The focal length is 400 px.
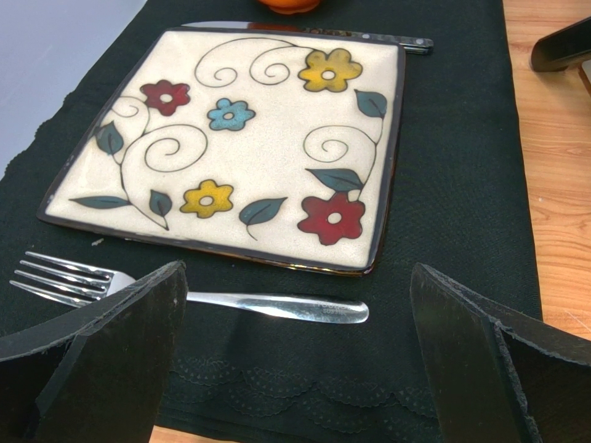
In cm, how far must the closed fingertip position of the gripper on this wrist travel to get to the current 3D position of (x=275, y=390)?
7.7

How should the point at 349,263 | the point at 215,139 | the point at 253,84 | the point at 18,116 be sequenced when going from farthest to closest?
the point at 18,116 → the point at 253,84 → the point at 215,139 → the point at 349,263

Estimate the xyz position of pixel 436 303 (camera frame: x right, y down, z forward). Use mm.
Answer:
(43, 25, 121)

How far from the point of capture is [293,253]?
0.222 meters

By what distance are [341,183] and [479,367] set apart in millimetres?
171

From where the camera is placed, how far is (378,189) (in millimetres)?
240

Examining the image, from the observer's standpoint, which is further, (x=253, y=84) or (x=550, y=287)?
(x=253, y=84)

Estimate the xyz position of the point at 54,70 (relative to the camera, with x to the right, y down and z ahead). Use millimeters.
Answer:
(-228, -143, 378)

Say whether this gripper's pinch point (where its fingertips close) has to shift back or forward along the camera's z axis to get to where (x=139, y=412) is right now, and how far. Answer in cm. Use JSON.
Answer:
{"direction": "back", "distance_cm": 4.4}

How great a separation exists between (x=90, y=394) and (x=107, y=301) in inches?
1.03

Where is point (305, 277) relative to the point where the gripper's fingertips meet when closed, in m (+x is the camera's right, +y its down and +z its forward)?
(0.005, 0.012, 0.080)

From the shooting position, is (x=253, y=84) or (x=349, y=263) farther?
(x=253, y=84)

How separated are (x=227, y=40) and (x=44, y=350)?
1.096 ft

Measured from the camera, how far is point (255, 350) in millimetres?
207

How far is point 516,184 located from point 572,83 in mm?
131

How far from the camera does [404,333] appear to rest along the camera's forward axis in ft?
0.682

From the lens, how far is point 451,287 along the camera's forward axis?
114 millimetres

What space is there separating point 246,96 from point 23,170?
0.566 feet

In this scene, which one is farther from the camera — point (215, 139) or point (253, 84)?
point (253, 84)

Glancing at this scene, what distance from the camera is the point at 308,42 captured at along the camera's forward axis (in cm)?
33.8

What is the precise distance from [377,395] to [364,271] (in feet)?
0.200

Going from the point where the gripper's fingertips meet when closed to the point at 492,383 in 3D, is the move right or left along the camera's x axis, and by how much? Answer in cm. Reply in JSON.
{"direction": "right", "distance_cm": 4.3}

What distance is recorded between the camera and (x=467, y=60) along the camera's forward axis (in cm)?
33.0

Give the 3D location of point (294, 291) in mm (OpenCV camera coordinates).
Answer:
(-1, 40, 225)

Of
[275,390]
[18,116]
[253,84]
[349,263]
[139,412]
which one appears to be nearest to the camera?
[139,412]

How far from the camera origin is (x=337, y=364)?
199mm

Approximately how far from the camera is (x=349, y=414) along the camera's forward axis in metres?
0.184
